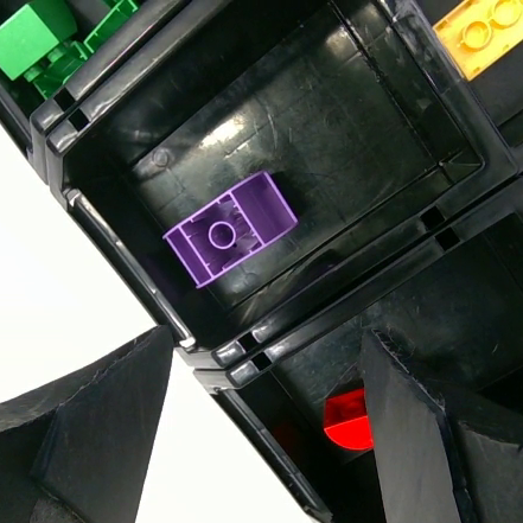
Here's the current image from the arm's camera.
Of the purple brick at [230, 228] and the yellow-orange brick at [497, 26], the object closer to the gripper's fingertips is the purple brick.
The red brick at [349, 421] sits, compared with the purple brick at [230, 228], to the right in the photo.
